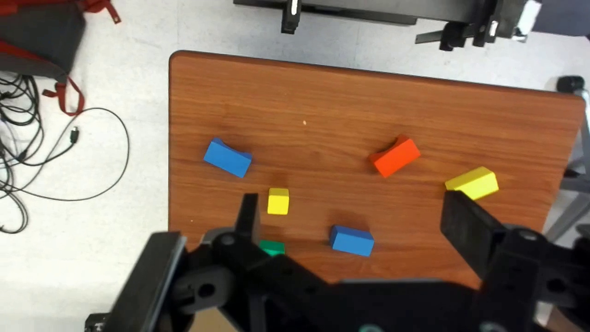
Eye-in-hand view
farther from viewpoint point 98,198 vs point 310,163	Point 98,198.
farther item, point 403,217 vs point 85,19	Point 85,19.
camera-to-point 45,145 distance	1.21 m.
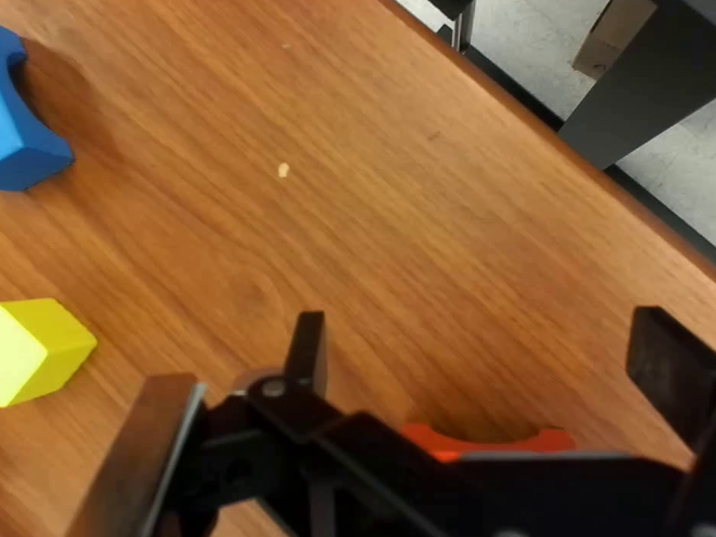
farther from viewpoint point 566,98 vs point 578,407	Point 566,98.
camera-to-point 350,325 distance	0.21 m.
